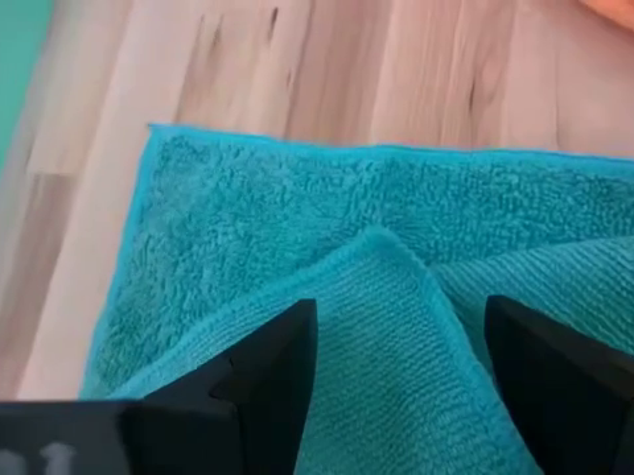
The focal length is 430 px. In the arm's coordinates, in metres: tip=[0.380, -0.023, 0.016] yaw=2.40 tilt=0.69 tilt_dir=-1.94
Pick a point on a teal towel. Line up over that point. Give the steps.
Teal towel: at (391, 231)
Spot straight below the gripper: (410, 322)
Offset right in the picture ≈ -0.004 m
Offset up in the picture ≈ 0.029 m
Picture right, in the arm's axes = (cos(yaw), sin(yaw)) = (cos(2.40), sin(2.40)) = (-0.737, 0.675)
Picture up, in the arm's axes = (-sin(yaw), cos(yaw)) = (-0.675, -0.737)
Move = offset right × picture right + offset up × picture up = -0.004 × (-0.737, 0.675) + 0.029 × (-0.675, -0.737) = (-0.017, -0.024) m
New position = tip + move = (0.380, -0.023) + (-0.017, -0.024) = (0.363, -0.047) m
Distance to move = √((-0.017)² + (-0.024)²) = 0.029 m
Lined up before moving (within 0.02 m)? 0.029 ≥ 0.02, so no
